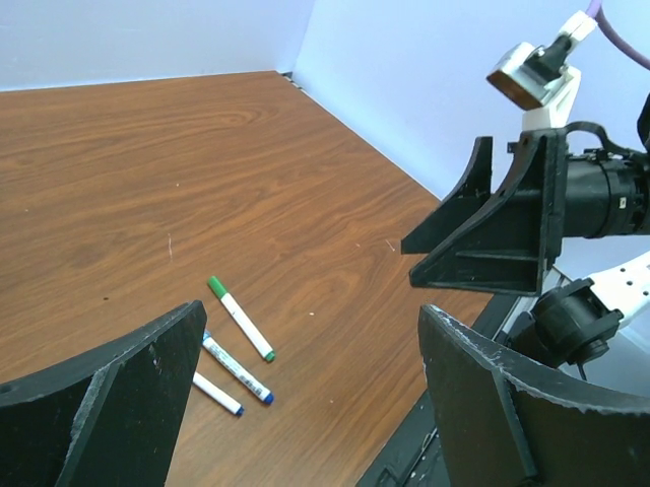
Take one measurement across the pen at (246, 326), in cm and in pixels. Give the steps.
Physical size ≈ 12.3 cm
Endpoints: (210, 277), (272, 360)
Apparent size = sqrt((272 - 210)^2 + (360 - 277)^2) = 104 px
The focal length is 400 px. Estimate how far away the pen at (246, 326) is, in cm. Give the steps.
Distance from the camera = focal length * physical size / apparent size = 400 * 12.3 / 104 = 47.3 cm
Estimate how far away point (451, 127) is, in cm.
80.2
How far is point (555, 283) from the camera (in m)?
0.749
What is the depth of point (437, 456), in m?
0.426
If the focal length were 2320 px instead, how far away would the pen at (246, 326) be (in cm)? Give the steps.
Distance from the camera = focal length * physical size / apparent size = 2320 * 12.3 / 104 = 274.4 cm
